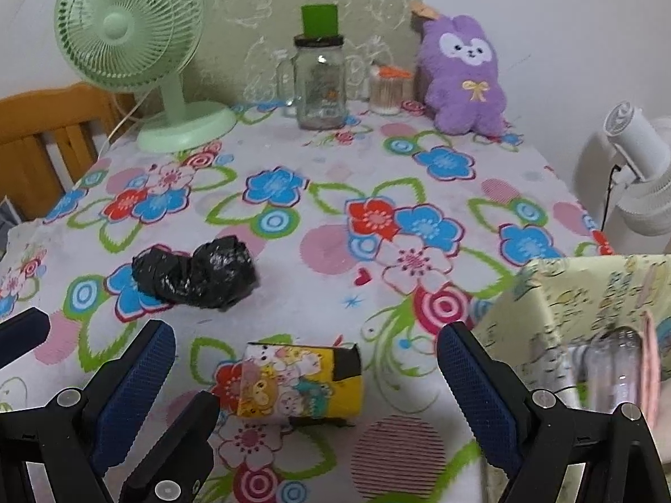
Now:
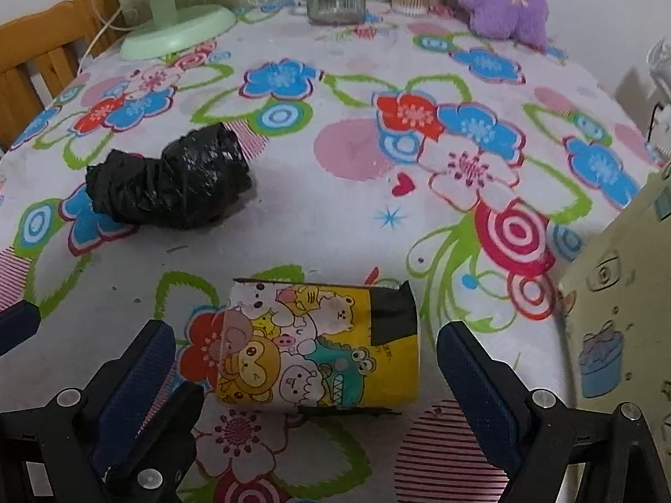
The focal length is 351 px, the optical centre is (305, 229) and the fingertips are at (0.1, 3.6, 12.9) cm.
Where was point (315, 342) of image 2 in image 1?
[298, 379]
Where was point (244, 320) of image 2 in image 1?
[255, 367]
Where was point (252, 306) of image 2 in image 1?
[260, 359]
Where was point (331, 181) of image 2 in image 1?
[311, 275]
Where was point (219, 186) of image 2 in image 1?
[235, 280]
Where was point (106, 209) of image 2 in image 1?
[150, 291]
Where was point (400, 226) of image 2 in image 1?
[358, 307]
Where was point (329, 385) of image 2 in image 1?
[307, 403]
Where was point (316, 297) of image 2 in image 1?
[300, 353]
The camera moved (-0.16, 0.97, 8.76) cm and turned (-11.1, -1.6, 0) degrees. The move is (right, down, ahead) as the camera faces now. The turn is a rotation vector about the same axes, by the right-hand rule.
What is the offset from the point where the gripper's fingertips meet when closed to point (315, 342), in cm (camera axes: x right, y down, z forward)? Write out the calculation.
Match in image 1: (298, 379)
Lens distortion: too large to triangulate
Depth: about 12.0 cm
Right of the camera = (x - centre x) * depth / focal length = (315 - 305) * 12.0 / 351 = 0.3 cm
Down from the camera = (y - centre y) * depth / focal length = (342 - 229) * 12.0 / 351 = 3.9 cm
Offset = (right, down, depth) - fingertips = (0.3, 3.9, 12.0) - (0.1, 3.6, 12.9) = (0.2, 0.3, -0.9) cm
Between the fingers? yes
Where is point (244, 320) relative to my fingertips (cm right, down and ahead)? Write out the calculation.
Match in image 1: (255, 367)
Lens distortion: too large to triangulate
Depth: about 12.8 cm
Right of the camera = (x - centre x) * depth / focal length = (244 - 305) * 12.8 / 351 = -2.2 cm
Down from the camera = (y - centre y) * depth / focal length = (320 - 229) * 12.8 / 351 = 3.3 cm
Offset = (right, down, depth) - fingertips = (-2.2, 3.3, 12.8) - (0.1, 3.6, 12.9) = (-2.3, -0.3, -0.1) cm
Between the fingers? maybe
